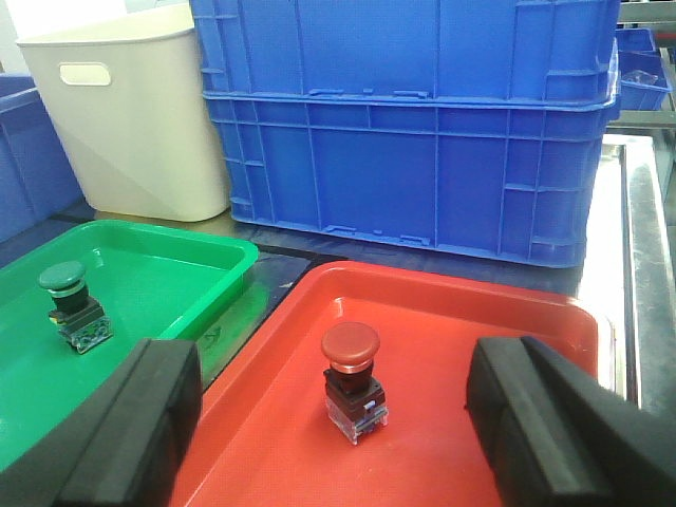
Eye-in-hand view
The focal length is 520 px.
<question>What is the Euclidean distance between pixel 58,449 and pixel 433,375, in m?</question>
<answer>Roughly 0.357 m</answer>
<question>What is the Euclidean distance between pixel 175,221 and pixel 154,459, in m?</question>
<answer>Roughly 0.629 m</answer>
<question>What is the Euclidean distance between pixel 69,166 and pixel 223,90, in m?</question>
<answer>Roughly 0.314 m</answer>
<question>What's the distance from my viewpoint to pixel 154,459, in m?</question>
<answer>Roughly 0.081 m</answer>
